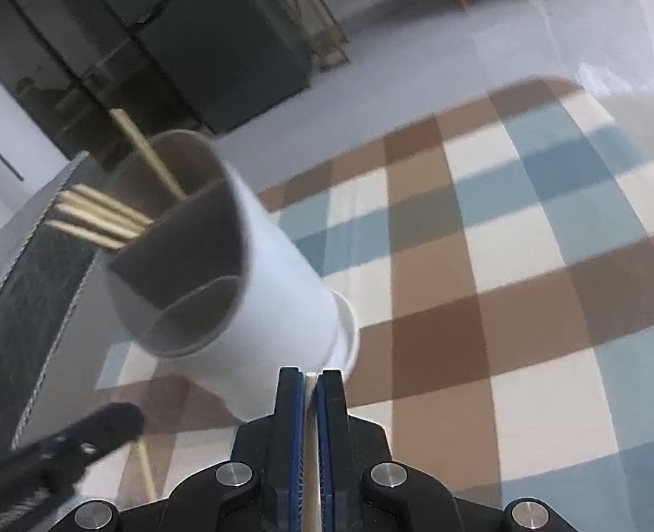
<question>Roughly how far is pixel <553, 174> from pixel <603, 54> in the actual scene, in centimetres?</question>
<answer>It's about 97.8 cm.</answer>
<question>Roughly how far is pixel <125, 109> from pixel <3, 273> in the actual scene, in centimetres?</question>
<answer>It's about 139.3 cm.</answer>
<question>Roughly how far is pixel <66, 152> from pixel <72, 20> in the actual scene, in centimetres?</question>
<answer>It's about 74.5 cm.</answer>
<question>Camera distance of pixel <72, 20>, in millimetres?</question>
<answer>About 1573 mm.</answer>
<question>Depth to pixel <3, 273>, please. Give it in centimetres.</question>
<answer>Estimated at 79.1 cm.</answer>
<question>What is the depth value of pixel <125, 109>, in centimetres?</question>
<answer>Close to 192.5 cm.</answer>
